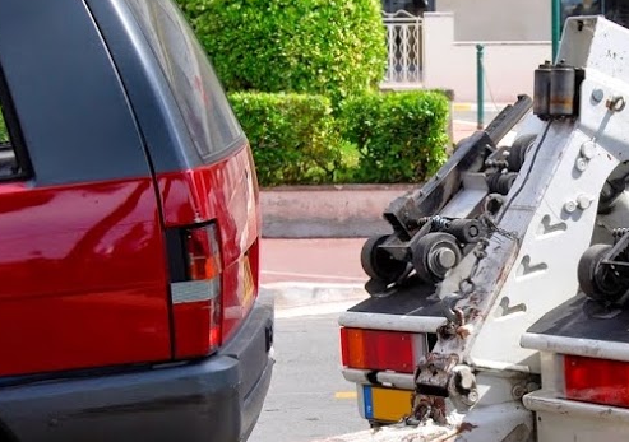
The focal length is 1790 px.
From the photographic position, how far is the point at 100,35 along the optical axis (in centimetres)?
495

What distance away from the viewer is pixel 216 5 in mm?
16203

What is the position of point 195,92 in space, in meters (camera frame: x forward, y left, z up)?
(5.32, 0.35, 0.38)

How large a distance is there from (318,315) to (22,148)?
802 centimetres

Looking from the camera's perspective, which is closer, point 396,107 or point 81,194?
point 81,194

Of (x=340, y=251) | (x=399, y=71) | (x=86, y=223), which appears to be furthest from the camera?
(x=399, y=71)

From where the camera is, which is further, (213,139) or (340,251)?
(340,251)

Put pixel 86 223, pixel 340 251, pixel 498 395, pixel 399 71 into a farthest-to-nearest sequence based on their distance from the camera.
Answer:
pixel 399 71, pixel 340 251, pixel 498 395, pixel 86 223

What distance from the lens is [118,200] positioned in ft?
15.9

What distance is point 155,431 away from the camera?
16.1 feet

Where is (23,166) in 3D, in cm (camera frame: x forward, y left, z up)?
(490, 78, 15)

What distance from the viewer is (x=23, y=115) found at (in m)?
4.93

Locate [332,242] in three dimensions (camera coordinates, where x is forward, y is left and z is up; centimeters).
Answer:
(1595, -16, -19)

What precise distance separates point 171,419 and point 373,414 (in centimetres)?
173

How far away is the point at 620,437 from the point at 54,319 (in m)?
1.95

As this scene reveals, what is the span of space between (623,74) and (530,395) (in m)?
1.18

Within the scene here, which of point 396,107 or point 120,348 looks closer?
point 120,348

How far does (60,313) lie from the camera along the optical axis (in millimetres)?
4858

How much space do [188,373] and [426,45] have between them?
21.8 metres

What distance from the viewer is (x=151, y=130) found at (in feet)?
16.1

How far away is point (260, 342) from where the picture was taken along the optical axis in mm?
5471

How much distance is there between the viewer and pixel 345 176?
16.4 metres

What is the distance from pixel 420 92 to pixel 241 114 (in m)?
1.70
